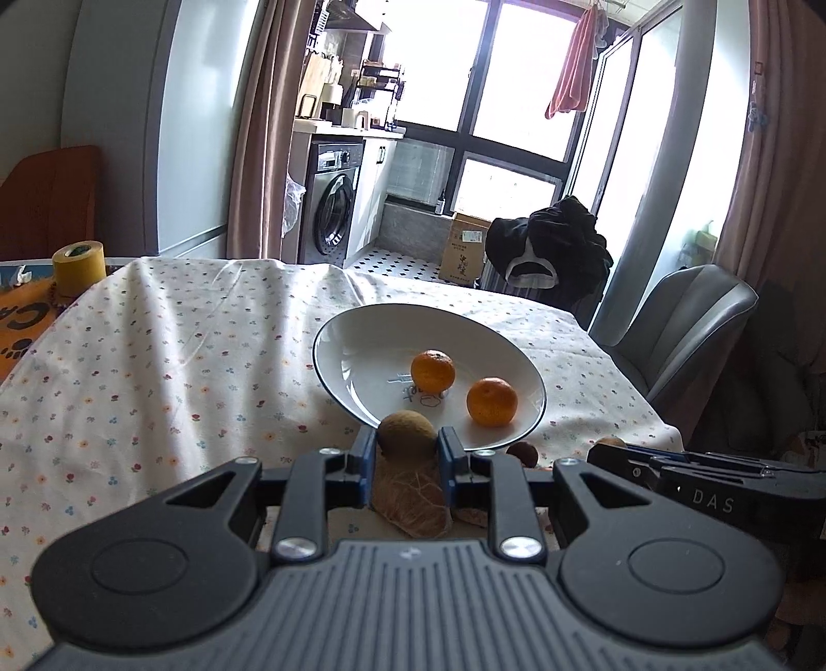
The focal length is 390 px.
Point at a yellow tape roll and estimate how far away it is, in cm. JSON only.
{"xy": [81, 271], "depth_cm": 34.7}
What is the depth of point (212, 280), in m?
0.454
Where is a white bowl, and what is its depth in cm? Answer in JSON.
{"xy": [365, 348], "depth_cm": 36.7}
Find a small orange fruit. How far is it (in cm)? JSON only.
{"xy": [491, 399], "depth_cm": 30.4}
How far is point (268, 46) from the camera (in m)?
0.857
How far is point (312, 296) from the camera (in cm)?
46.7
